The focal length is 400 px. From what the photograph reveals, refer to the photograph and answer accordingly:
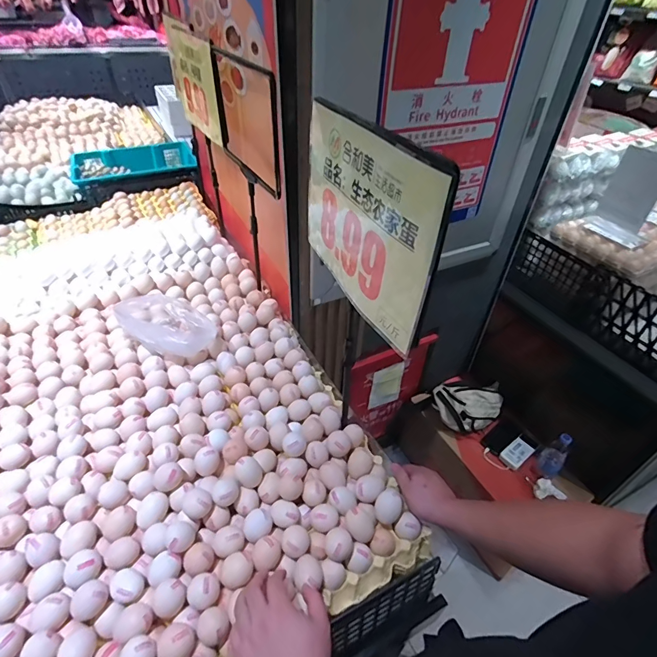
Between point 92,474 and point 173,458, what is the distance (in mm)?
141

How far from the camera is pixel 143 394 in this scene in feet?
2.675

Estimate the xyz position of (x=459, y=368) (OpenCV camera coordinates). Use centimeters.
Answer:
(52.4, 16.0, 160.1)

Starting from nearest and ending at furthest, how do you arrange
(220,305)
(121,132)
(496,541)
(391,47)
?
(496,541) < (391,47) < (220,305) < (121,132)

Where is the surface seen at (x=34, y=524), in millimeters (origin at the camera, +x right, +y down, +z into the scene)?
(-460, 307, 628)

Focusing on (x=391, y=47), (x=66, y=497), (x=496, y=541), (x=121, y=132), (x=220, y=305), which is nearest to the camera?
(x=496, y=541)

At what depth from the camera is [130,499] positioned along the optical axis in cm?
66.2

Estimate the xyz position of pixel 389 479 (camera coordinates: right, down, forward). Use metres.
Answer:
(0.111, 0.278, 0.737)

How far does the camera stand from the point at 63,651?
50.9cm

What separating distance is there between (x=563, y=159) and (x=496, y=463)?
101.3cm

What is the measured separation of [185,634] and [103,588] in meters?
0.139

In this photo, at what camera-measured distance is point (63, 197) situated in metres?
1.578

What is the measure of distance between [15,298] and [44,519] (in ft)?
2.110

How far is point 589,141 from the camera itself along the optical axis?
1.277m

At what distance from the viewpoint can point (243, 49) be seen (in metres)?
0.796

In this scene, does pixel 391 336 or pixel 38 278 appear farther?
pixel 38 278

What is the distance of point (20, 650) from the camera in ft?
1.682

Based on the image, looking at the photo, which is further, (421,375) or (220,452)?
(421,375)

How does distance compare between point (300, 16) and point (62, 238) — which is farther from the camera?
point (62, 238)

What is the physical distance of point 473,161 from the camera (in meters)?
1.004

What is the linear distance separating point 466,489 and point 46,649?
1.307 metres

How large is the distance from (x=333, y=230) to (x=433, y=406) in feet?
3.801

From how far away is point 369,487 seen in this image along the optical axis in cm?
68.3
